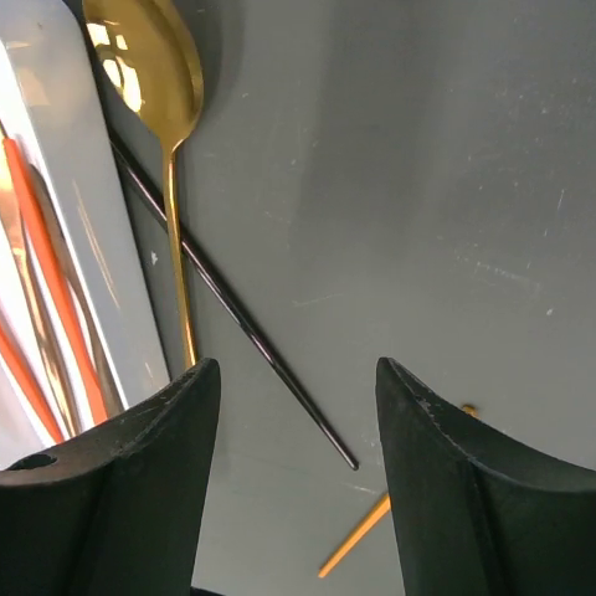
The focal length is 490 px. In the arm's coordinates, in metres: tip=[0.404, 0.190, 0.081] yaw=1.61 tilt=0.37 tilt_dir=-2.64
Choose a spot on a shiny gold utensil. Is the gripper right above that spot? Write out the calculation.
Shiny gold utensil: pixel (144, 46)
Where the gripper would land: (325, 271)
Offset right in the image: about -0.059 m
Offset up in the image: about 0.083 m
Image right, in the arm's axes = (cos(yaw), sin(yaw)) = (cos(1.61), sin(1.61)) = (-0.039, 0.999)
Image up, in the arm's axes = (-sin(yaw), cos(yaw)) = (-0.999, -0.039)
Move = offset right * image right + offset up * image up = -0.059 * (-0.039, 0.999) + 0.083 * (-0.999, -0.039) = (-0.081, -0.062) m
Goal = tip + move = (0.404, 0.190) + (-0.081, -0.062) = (0.323, 0.128) m
Length of the move = sqrt((-0.081)^2 + (-0.062)^2) = 0.102 m
Lined up (within 0.02 m)? 0.102 >= 0.02, so no
